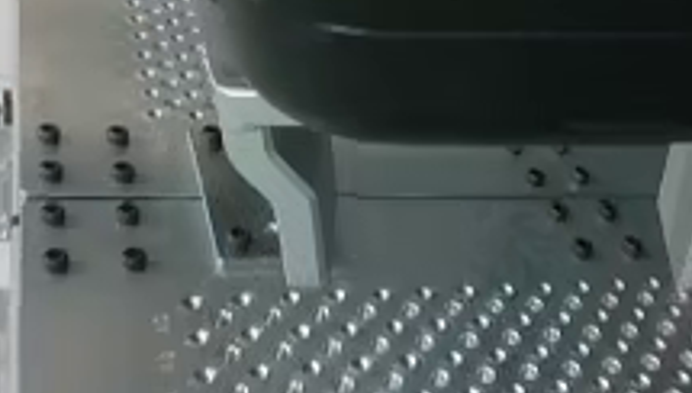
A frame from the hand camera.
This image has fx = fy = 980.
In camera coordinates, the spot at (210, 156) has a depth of 47.1 cm.
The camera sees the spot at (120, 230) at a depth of 42.5 cm.
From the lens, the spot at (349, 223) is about 45.8 cm away.
